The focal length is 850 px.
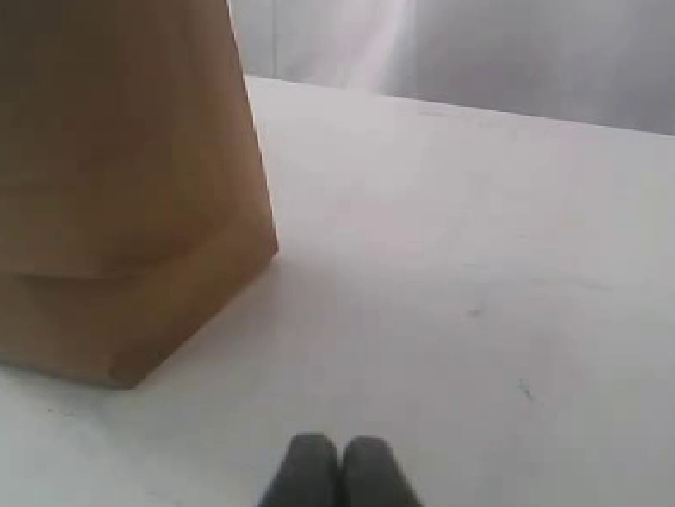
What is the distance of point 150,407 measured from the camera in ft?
1.328

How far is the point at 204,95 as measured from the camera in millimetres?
392

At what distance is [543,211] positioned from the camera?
0.583 m

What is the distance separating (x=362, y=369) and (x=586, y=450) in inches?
4.51

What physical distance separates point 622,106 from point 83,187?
0.576 m

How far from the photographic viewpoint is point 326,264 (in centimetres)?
52.1

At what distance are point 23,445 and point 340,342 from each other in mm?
163

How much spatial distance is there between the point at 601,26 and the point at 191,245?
497 millimetres

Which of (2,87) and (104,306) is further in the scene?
(104,306)

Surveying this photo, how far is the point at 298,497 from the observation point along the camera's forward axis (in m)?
0.096

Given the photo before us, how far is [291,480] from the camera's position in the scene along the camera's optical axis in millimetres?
101

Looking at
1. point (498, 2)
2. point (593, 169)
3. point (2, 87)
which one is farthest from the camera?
point (498, 2)

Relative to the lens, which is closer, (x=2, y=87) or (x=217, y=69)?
(x=2, y=87)

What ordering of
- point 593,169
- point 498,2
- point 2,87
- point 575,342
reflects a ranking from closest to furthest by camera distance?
point 2,87
point 575,342
point 593,169
point 498,2

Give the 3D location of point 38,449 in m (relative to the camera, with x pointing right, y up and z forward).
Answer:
(-0.134, -0.088, 0.380)

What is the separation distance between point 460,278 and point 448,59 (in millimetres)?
380

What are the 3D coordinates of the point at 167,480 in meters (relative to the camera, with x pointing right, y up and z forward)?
(-0.073, -0.097, 0.363)

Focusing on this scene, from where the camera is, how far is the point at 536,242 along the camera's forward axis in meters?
0.545

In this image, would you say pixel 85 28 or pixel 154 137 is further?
pixel 154 137

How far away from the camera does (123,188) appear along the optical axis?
0.365 meters

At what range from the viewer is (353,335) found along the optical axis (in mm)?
456

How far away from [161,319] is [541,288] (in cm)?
22.2

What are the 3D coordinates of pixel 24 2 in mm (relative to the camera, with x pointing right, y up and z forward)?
(-111, 89, 305)
